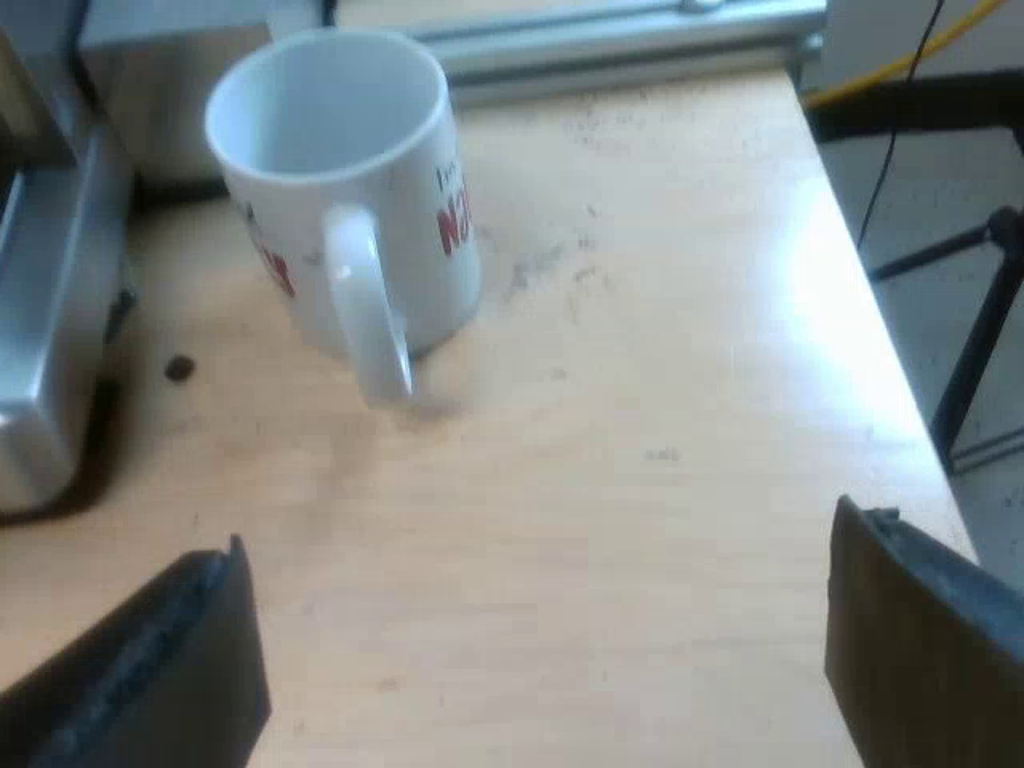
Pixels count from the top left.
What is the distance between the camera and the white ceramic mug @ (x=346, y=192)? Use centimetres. The depth is 30.7 centimetres.
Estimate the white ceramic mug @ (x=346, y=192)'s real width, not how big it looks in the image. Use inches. Somewhere near 3.0 inches.
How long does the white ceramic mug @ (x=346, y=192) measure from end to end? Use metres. Probably 0.122 metres.
